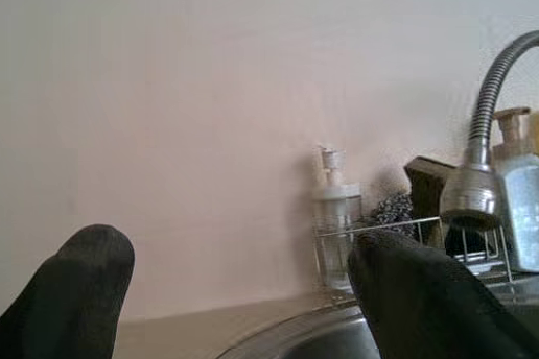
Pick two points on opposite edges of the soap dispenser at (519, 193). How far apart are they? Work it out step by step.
Actual size ~ 17.9 cm
Endpoints: (519, 108), (519, 270)
Apparent size = 270 - 108 = 162 px
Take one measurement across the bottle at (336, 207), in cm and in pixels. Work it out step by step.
Actual size ~ 15.6 cm
Endpoints: (336, 151), (336, 288)
Apparent size = 288 - 151 = 137 px
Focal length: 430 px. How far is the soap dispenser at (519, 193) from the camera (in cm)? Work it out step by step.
Depth = focal length * actual size / apparent size = 430 * 17.9 / 162 = 47.5 cm
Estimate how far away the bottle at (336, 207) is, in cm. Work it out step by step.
Depth = focal length * actual size / apparent size = 430 * 15.6 / 137 = 49.0 cm
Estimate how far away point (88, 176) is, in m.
0.565
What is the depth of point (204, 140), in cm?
55.0
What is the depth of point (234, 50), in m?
0.546
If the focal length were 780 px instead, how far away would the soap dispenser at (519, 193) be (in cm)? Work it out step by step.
Depth = focal length * actual size / apparent size = 780 * 17.9 / 162 = 86.2 cm
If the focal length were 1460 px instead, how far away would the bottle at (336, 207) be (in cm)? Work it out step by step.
Depth = focal length * actual size / apparent size = 1460 * 15.6 / 137 = 166.2 cm
